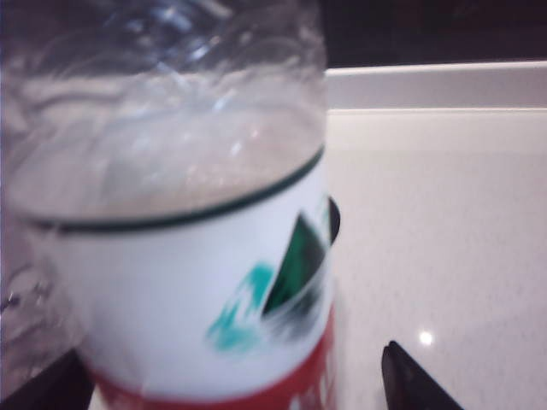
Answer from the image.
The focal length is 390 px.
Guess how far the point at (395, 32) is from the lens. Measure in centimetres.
Approx. 51.6 centimetres
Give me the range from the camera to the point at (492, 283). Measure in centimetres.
Approx. 23.1 centimetres
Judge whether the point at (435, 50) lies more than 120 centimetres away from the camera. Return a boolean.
False
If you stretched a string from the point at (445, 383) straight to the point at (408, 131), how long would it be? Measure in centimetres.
Approx. 36.5 centimetres
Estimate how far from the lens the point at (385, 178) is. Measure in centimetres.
Approx. 37.1 centimetres
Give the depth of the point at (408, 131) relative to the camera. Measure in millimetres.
Approx. 486 millimetres
